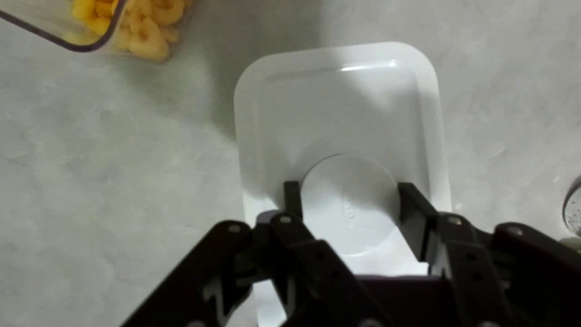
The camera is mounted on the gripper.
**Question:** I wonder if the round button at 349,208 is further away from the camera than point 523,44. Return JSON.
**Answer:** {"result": false}

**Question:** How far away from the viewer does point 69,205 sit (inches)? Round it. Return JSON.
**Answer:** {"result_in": 15}

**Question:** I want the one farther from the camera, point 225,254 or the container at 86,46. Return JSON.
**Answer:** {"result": "container at 86,46"}

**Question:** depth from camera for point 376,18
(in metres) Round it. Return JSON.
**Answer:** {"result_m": 0.35}

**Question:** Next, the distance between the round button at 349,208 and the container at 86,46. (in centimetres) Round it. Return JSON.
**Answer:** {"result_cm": 18}

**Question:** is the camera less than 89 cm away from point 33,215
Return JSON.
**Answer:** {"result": true}

